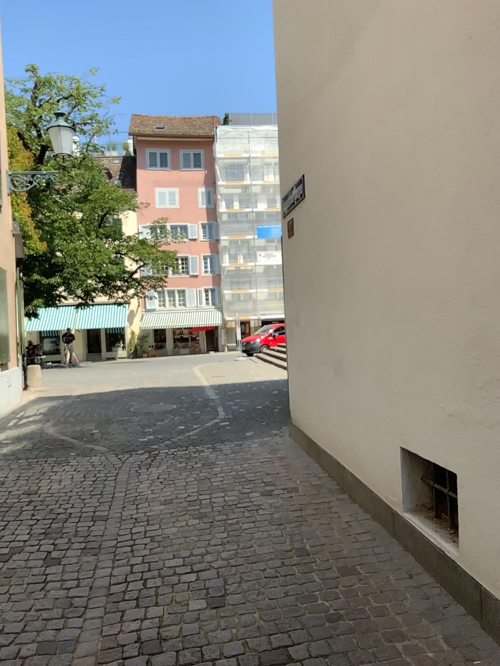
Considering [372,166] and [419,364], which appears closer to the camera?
[419,364]

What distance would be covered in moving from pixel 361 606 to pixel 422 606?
0.88 ft

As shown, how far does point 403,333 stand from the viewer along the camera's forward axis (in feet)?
10.1

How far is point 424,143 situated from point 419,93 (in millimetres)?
254

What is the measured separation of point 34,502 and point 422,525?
2.90 m

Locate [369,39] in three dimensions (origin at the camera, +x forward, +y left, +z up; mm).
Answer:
(3338, -709, 1745)

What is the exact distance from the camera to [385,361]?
3.36 meters

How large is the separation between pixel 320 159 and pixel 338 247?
0.86m

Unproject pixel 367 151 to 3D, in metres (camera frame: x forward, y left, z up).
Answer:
(3.44, -0.71, 1.11)

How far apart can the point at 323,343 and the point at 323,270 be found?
613 mm

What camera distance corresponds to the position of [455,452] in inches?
99.6

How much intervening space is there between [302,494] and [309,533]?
0.71m

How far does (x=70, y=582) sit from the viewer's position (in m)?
3.00

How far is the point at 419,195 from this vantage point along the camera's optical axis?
278cm

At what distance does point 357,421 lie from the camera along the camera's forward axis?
3928 millimetres

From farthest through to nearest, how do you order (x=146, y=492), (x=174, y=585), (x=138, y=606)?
(x=146, y=492) > (x=174, y=585) > (x=138, y=606)

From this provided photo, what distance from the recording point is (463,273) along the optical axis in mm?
2416

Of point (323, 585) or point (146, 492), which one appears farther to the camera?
point (146, 492)

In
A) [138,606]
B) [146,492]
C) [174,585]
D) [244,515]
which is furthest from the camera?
[146,492]

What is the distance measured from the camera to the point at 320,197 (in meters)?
4.56

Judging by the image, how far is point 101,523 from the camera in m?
3.83

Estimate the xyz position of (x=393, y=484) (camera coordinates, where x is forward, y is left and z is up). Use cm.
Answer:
(327, -83, -89)

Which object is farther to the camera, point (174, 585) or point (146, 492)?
point (146, 492)
